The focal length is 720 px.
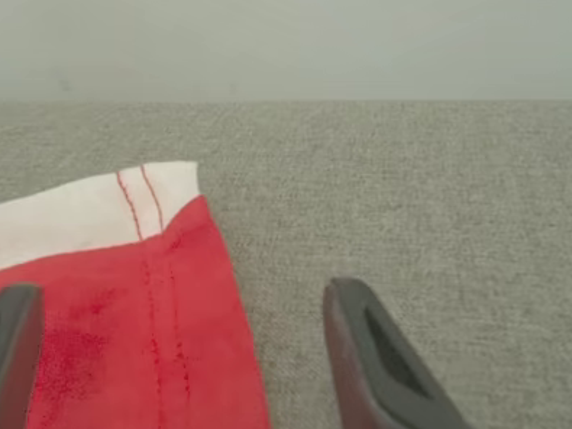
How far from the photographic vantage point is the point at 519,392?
117 millimetres

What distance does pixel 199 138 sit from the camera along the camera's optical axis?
0.208 m

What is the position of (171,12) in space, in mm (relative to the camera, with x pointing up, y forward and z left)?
(110, 399, 63)

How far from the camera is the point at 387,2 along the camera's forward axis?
380 millimetres

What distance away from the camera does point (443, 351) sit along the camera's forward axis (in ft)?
0.412

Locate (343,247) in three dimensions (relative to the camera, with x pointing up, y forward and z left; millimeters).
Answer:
(-7, 154, -12)

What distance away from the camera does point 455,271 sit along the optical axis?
0.472 ft

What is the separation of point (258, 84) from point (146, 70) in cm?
6.6

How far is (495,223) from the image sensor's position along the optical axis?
15.8 centimetres

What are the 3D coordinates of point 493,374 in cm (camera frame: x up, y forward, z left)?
(-2.7, 12.0, -3.4)

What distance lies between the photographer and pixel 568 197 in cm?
16.4

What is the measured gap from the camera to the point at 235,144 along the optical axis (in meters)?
0.202

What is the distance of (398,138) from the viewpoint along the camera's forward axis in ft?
0.644
